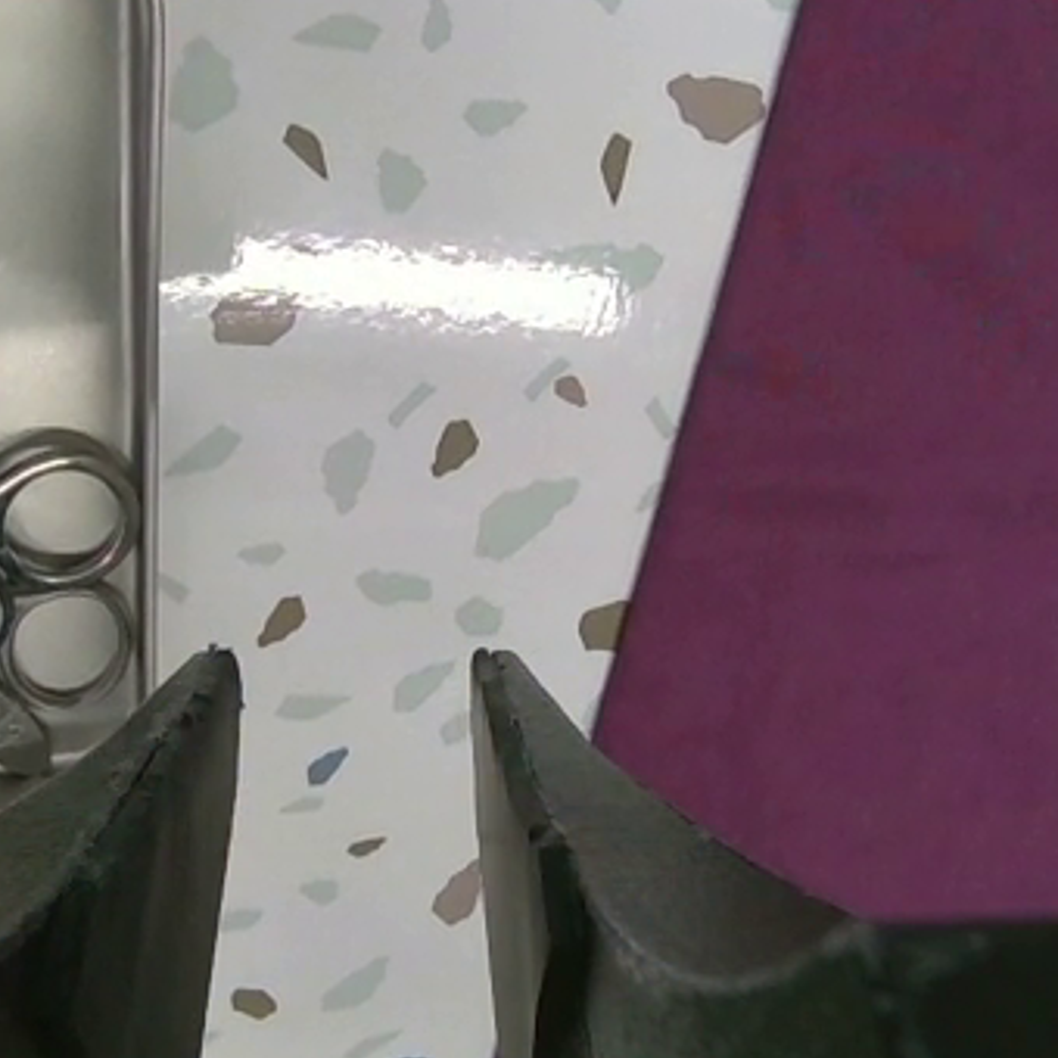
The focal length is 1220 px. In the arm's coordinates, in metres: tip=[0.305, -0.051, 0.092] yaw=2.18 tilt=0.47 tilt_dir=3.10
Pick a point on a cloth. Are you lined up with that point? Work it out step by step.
Cloth: at (1003, 630)
Spot straight below the gripper: (239, 398)
Error right in the picture ≈ 0.193 m
Error up in the picture ≈ -0.088 m
Picture right, in the arm's axes = (cos(yaw), sin(yaw)) = (cos(2.18), sin(2.18)) = (-0.572, 0.820)
Picture up, in the arm's axes = (-sin(yaw), cos(yaw)) = (-0.820, -0.572)
Move = error right × picture right + error up × picture up = 0.193 × (-0.572, 0.820) + (-0.088) × (-0.820, -0.572) = (-0.038, 0.209) m
Goal = tip + move = (0.305, -0.051) + (-0.038, 0.209) = (0.267, 0.158) m
Length of the move = √((-0.038)² + 0.209²) = 0.212 m
Lined up (within 0.02 m)? 0.212 ≥ 0.02, so no
